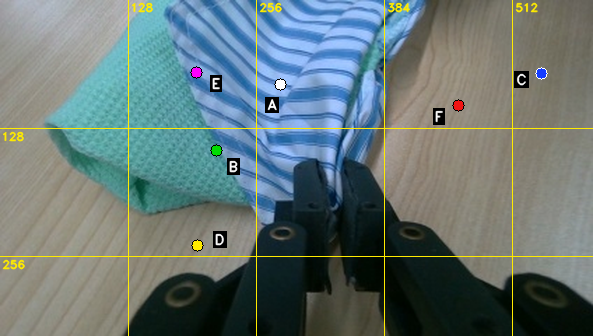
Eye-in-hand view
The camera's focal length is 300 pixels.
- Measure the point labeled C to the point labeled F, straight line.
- 3.8 cm
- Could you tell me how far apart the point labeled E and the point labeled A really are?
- 3.5 cm
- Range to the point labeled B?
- 9.9 cm
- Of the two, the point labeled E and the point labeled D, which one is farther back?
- The point labeled D
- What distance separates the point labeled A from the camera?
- 12.0 cm
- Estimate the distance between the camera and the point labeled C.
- 12.6 cm
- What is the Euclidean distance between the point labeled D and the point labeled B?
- 4.3 cm
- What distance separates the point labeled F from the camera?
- 12.6 cm
